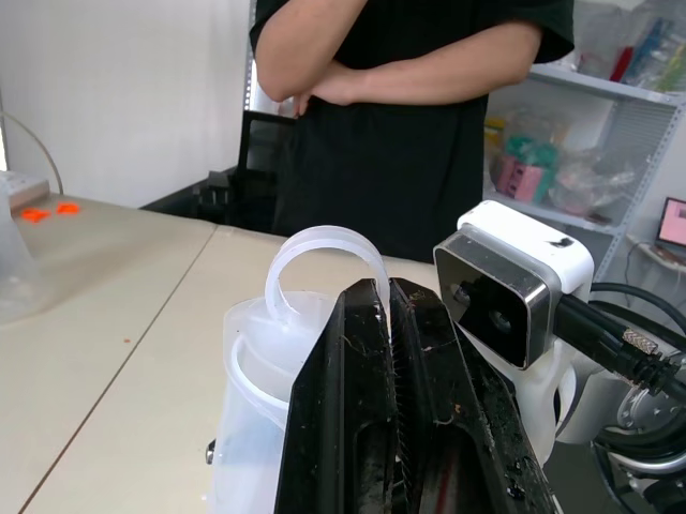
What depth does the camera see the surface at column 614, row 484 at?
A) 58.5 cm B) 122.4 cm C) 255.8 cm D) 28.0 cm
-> D) 28.0 cm
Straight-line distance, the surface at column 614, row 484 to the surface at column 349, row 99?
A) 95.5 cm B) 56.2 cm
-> B) 56.2 cm
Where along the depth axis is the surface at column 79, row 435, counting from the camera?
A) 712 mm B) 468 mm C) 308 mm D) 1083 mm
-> C) 308 mm
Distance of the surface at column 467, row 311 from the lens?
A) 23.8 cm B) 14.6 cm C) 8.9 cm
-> B) 14.6 cm
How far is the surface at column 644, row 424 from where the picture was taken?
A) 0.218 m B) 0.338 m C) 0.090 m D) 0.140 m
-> A) 0.218 m
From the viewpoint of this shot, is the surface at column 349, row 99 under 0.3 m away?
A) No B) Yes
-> A) No
